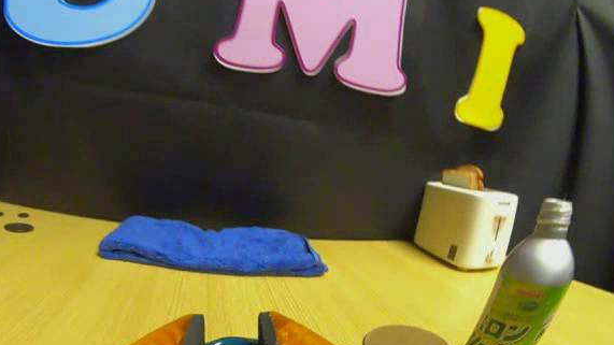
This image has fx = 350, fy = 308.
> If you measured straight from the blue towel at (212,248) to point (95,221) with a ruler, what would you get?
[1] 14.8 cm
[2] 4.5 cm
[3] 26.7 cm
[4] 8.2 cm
3
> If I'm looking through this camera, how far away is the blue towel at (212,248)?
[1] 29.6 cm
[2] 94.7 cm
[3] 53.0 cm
3
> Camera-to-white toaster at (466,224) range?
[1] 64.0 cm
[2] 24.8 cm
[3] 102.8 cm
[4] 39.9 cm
1
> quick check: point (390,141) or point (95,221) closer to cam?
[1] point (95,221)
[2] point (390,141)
1
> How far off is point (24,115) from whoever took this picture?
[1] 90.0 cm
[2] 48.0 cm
2
